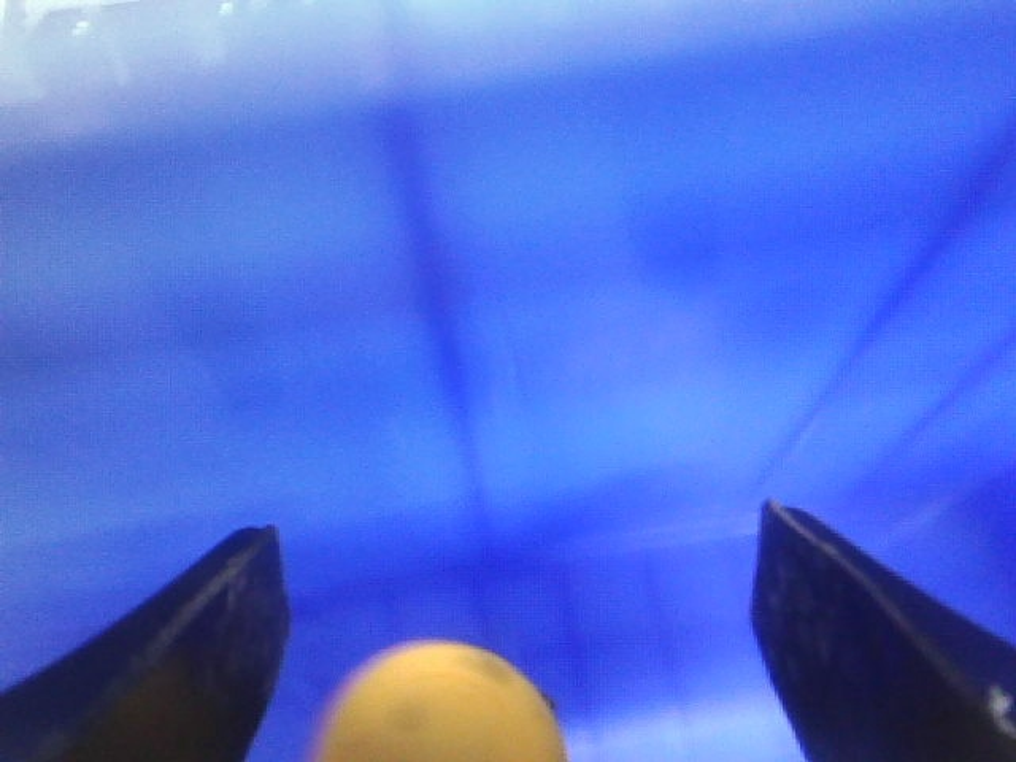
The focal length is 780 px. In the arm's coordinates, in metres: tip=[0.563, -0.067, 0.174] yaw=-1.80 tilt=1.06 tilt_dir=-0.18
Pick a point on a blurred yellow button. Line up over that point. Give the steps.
Blurred yellow button: pixel (442, 705)
Going straight down, the gripper lands at: (559, 747)
Error right in the image ≈ -0.015 m
Error up in the image ≈ -0.012 m, ignoring height (the point only appears above the landing spot because of the viewpoint)
Image right, in the arm's axes = (cos(yaw), sin(yaw)) = (cos(-1.80), sin(-1.80)) = (-0.227, -0.974)
Image up, in the arm's axes = (-sin(yaw), cos(yaw)) = (0.974, -0.227)
Move = error right × image right + error up × image up = -0.015 × (-0.227, -0.974) + (-0.012) × (0.974, -0.227) = (-0.008, 0.017) m
New position = tip + move = (0.563, -0.067) + (-0.008, 0.017) = (0.555, -0.050) m
Length of the move = √((-0.008)² + 0.017²) = 0.019 m
Already lined up (within 0.02 m)? 0.019 < 0.02, so yes
